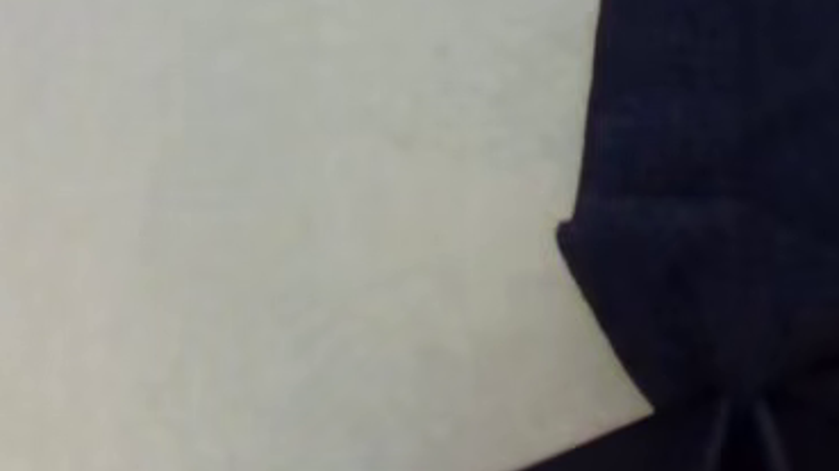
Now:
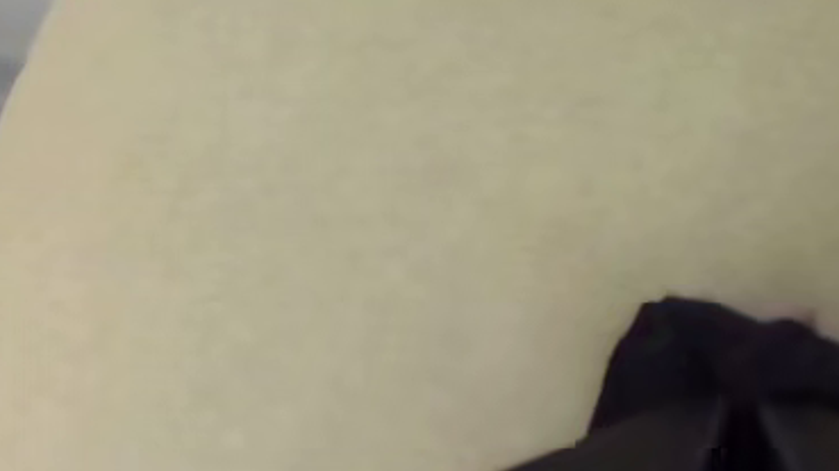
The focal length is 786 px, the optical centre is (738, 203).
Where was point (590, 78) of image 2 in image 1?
out of view
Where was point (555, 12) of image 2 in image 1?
out of view
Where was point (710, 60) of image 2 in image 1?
out of view
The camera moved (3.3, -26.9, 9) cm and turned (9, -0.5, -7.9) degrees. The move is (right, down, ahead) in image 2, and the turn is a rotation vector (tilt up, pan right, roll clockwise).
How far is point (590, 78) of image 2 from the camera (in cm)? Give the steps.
In image 1: out of view, so can't triangulate
Depth by eye ≈ 17.4 cm
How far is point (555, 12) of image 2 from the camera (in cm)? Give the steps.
In image 1: out of view, so can't triangulate
Depth by eye ≈ 18.0 cm
